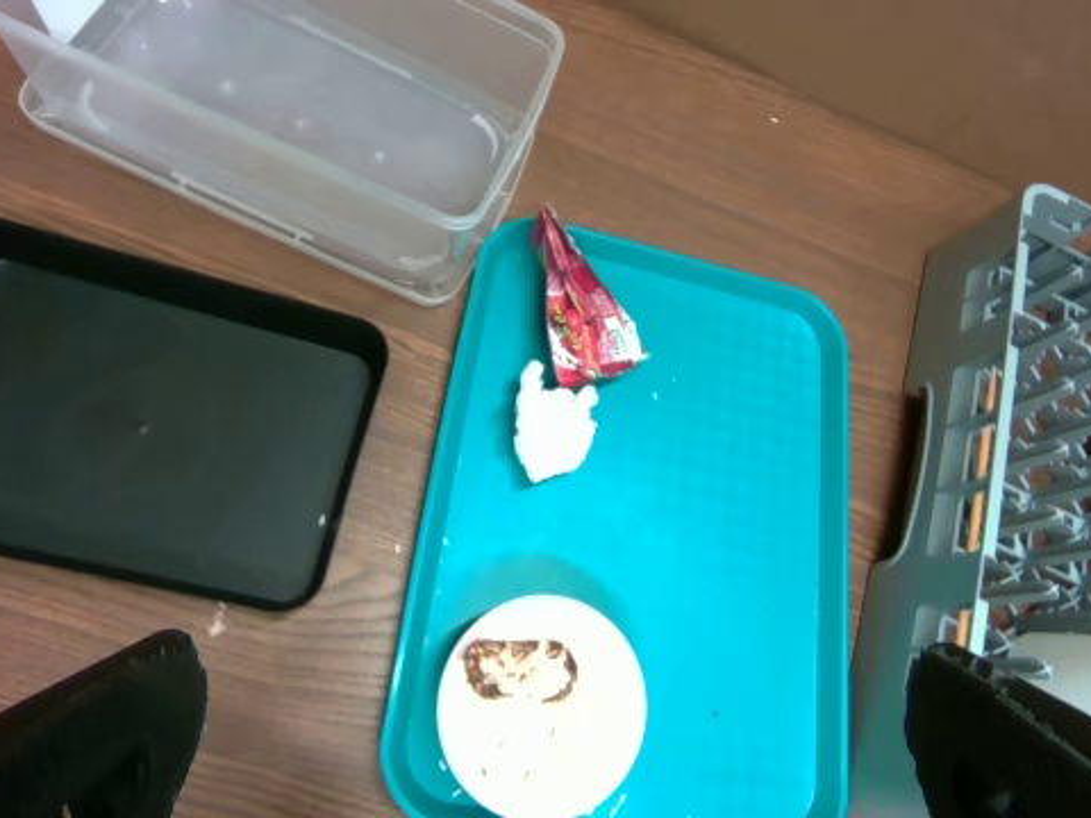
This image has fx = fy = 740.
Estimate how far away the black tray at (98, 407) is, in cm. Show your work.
True size ≈ 18.8 cm
Edges: (56, 563), (140, 260)
Size in pixels = √((140 − 56)² + (563 − 260)²) = 314 px
Depth = focal length × true size / size in pixels = 740 × 18.8 / 314 = 44.3 cm
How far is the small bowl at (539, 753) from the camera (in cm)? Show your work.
True size ≈ 12.5 cm
Edges: (437, 706), (646, 706)
Size in pixels = 646 − 437 = 209 px
Depth = focal length × true size / size in pixels = 740 × 12.5 / 209 = 44.3 cm
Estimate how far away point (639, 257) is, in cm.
57.5
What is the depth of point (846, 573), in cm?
53.2
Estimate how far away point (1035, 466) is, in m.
0.606
